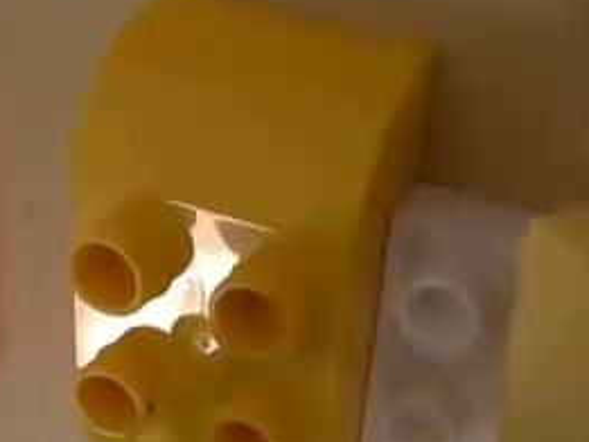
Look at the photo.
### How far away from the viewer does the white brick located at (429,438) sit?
It's about 9.8 cm away.

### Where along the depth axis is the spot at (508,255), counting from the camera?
The camera is 8.6 cm from the spot at (508,255).

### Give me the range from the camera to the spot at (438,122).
9.8 cm from the camera.

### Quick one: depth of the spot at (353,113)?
8.7 cm from the camera.

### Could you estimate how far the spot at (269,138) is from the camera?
I'd estimate 8.9 cm.

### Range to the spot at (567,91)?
Maybe 9.0 cm.

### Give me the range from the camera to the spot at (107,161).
The depth is 9.6 cm.

